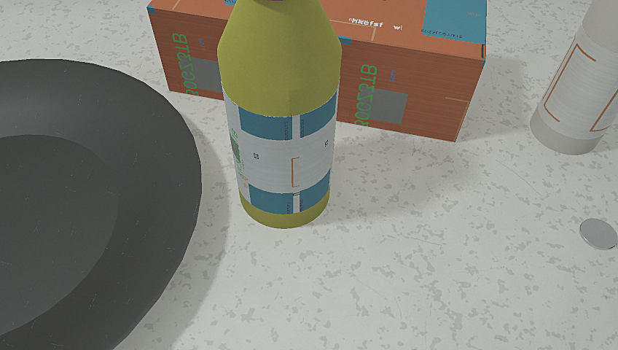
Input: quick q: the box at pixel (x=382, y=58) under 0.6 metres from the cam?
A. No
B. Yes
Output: B
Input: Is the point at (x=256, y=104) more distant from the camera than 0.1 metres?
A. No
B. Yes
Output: B
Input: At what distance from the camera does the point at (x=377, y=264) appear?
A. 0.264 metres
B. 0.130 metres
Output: A
